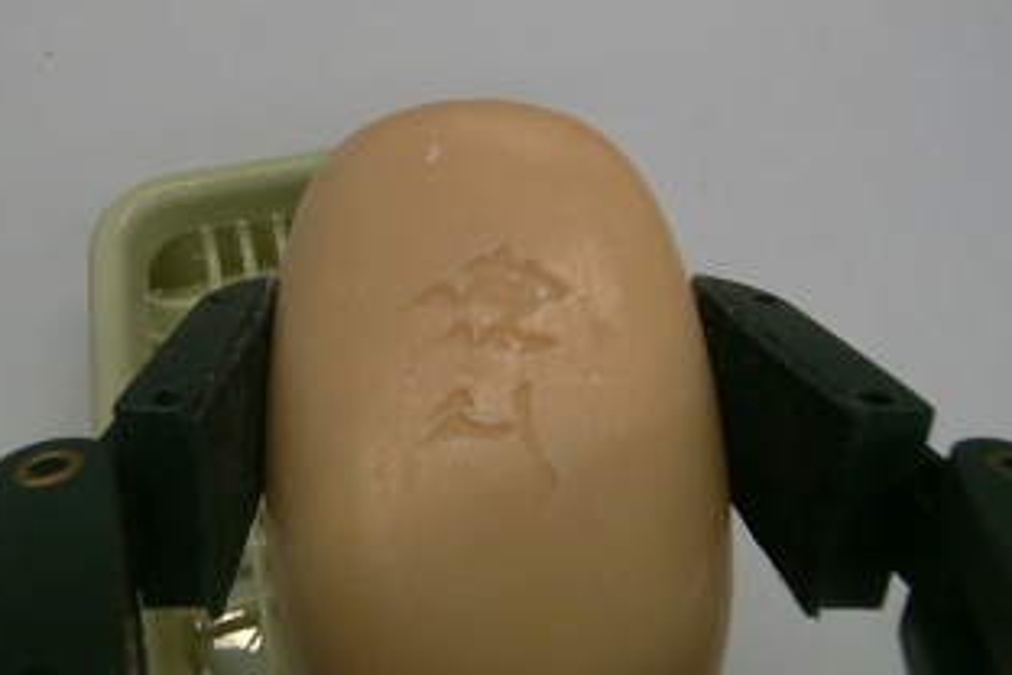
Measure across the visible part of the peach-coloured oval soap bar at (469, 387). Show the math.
Physical span ~ 4.8 cm
Edge pixels: (274, 387), (711, 387)
Apparent span = 711 - 274 = 437 px
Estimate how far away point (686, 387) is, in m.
0.07
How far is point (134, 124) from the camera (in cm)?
21.4
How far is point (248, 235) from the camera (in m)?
0.17
